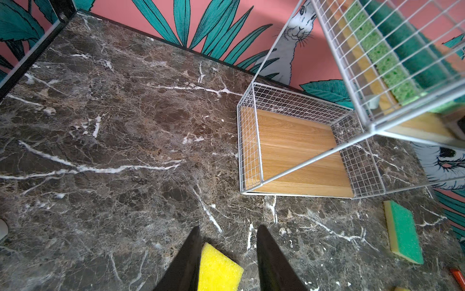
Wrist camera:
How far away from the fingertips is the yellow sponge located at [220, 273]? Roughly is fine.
20 centimetres
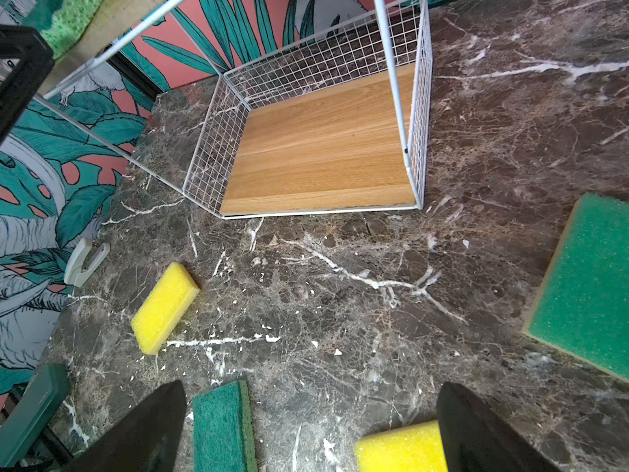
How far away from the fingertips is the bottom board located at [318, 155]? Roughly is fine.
32 centimetres
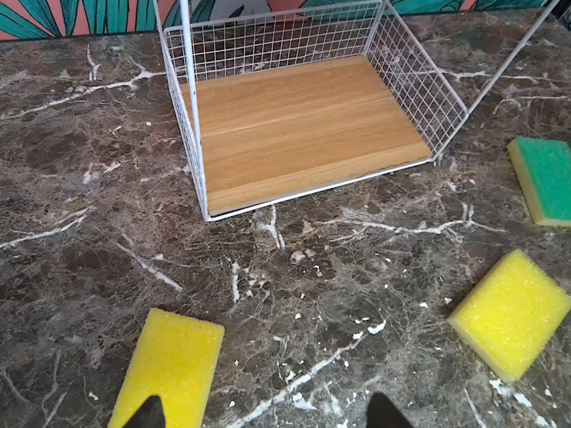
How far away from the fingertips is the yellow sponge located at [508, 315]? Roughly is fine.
33 centimetres
